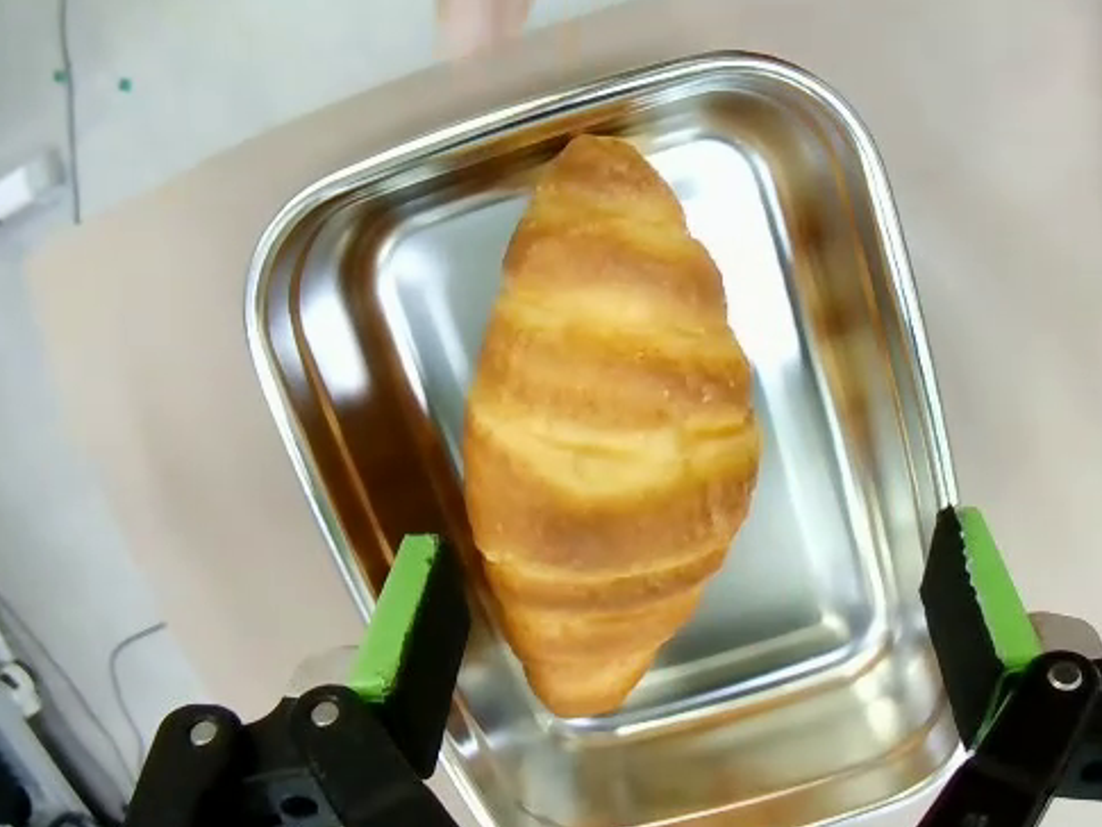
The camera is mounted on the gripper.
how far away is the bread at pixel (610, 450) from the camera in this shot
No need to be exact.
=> 0.16 m
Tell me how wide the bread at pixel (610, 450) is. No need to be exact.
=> 0.07 m
